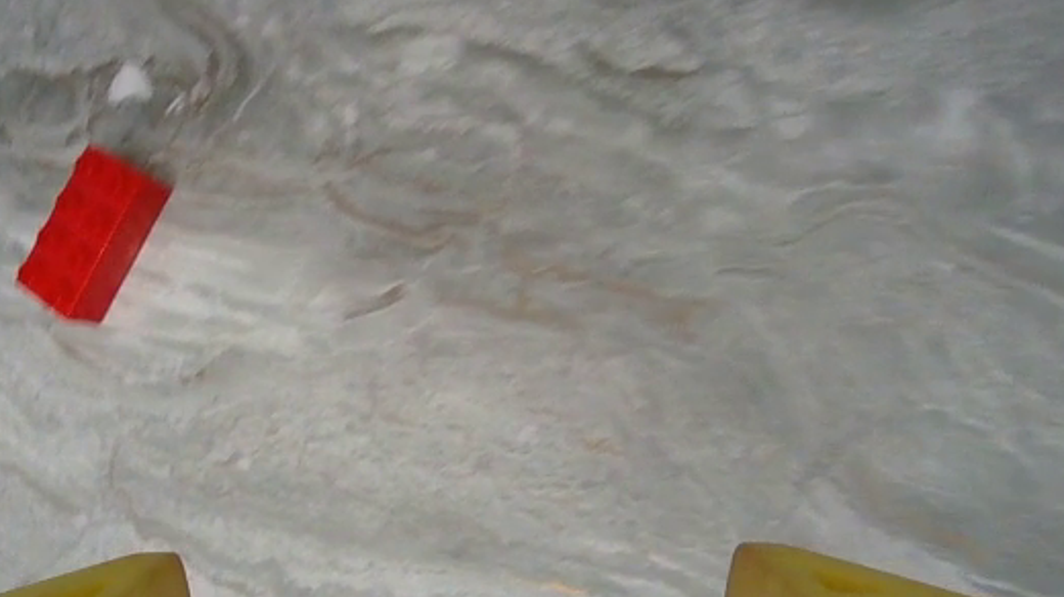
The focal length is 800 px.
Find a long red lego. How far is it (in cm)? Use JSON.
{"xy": [109, 205], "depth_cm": 30.5}
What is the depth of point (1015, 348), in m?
0.223
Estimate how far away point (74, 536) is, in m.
0.315
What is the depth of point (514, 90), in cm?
27.9
